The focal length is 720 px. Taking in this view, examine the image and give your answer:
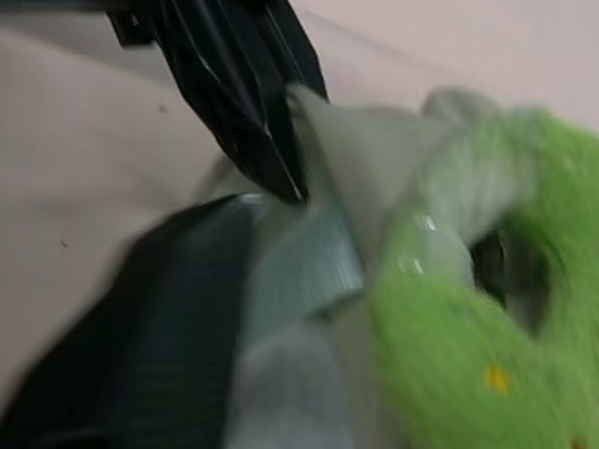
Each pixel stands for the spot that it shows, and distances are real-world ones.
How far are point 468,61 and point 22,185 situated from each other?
281 millimetres

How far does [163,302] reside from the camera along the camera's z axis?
0.076m

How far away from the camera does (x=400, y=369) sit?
10.9 cm

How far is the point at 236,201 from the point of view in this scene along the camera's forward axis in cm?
10.7

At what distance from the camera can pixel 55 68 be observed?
1.087 ft

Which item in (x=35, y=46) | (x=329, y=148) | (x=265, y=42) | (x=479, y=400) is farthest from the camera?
(x=35, y=46)

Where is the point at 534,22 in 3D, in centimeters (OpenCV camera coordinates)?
(17.8, -15.3, 52.3)

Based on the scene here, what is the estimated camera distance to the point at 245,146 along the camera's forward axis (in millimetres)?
174

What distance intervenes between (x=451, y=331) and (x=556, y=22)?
49.9 cm

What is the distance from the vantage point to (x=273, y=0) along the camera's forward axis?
0.193 m

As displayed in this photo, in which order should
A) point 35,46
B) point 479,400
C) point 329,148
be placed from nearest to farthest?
point 479,400 < point 329,148 < point 35,46

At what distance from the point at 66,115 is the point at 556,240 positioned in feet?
0.811

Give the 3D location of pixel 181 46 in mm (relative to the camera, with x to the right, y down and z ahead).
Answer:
(-29, -44, 181)

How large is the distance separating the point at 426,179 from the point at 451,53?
0.349 meters

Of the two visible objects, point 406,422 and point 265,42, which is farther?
point 265,42

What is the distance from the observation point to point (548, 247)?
12.0cm

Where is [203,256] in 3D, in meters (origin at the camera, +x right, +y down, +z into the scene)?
(-0.011, 0.003, 0.086)

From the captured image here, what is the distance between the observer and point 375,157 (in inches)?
5.64

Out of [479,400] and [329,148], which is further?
[329,148]

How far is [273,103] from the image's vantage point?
0.173 m

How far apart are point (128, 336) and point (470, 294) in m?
0.059

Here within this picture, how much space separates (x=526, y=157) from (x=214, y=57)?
0.276ft
